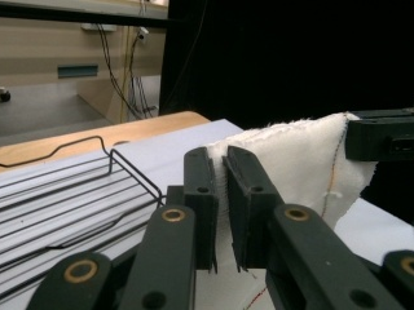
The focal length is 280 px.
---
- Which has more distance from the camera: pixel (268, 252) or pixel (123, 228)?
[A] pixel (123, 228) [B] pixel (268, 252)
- A
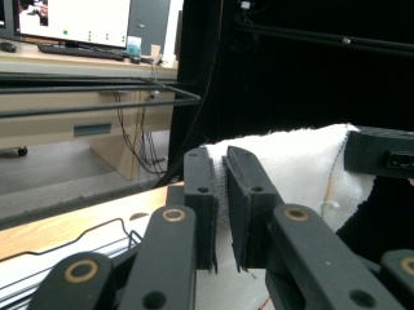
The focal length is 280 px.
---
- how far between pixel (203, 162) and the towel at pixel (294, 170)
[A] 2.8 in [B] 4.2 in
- A
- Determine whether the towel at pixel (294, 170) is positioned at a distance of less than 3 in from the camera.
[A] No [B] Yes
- A
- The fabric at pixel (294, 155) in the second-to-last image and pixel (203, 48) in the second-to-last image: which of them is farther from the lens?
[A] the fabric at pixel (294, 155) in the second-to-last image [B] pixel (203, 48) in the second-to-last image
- B
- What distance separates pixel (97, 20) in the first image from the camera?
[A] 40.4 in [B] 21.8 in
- A
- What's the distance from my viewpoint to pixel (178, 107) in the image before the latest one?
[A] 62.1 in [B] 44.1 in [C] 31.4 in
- A
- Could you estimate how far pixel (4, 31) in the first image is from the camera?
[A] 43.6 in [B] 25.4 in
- A
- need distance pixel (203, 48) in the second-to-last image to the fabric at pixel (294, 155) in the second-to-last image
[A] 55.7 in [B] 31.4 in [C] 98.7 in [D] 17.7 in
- A
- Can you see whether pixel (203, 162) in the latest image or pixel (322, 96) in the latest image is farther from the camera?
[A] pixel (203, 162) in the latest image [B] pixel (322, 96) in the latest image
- B
